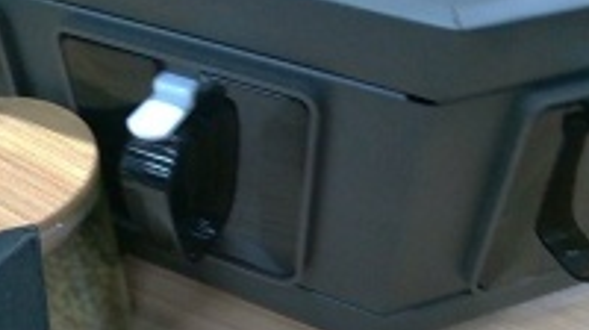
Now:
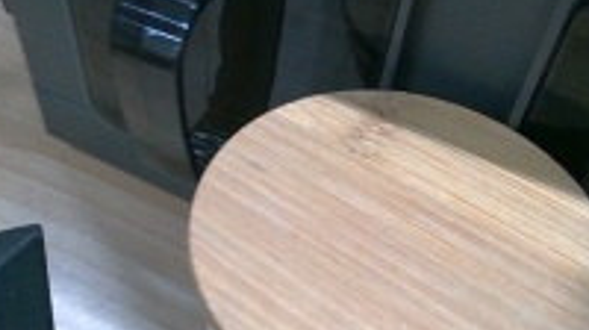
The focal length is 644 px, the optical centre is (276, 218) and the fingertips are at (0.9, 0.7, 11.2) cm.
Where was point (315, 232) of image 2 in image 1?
out of view
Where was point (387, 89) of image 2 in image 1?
[12, 96]
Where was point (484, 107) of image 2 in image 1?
[62, 102]
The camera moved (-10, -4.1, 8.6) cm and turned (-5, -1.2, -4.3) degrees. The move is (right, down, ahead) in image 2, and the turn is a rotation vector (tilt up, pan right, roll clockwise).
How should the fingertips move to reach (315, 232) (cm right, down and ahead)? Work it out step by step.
In image 1: out of view, so can't triangulate
Estimated depth ≈ 9.9 cm
Right of the camera = (x - centre x) × depth / focal length = (315 - 276) × 9.9 / 644 = 0.6 cm
Down from the camera = (y - centre y) × depth / focal length = (232 - 218) × 9.9 / 644 = 0.2 cm
Offset = (right, down, depth) - fingertips = (0.6, 0.2, 9.9) - (0.9, 0.7, 11.2) = (-0.3, -0.5, -1.3) cm
Between the fingers? yes
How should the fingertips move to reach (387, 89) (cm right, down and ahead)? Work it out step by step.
In image 1: (12, 96)
Lens distortion: small
Without the rotation = (12, 96) rotated by (5, 1.2, 4.3) degrees = (34, 19)
Disparity in x = 34 - 387 = -353 px
Pixels from centre = 34 - 276 = -242 px
Depth = (focal length × move right - pixels from centre × move ahead) / disparity = (644 × (-10) - (-242) × 8.6) / (-353) = (-6440 - (-2081.2)) / (-353) = -4358.8 / (-353) = 12.3 cm
Right of the camera = (x - centre x) × depth / focal length = (387 - 276) × 12.3 / 644 = 2.1 cm
Down from the camera = (y - centre y) × depth / focal length = (89 - 218) × 12.3 / 644 = -2.5 cm
Offset = (right, down, depth) - fingertips = (2.1, -2.5, 12.3) - (0.9, 0.7, 11.2) = (1.2, -3.2, 1.1) cm
Between the fingers? no
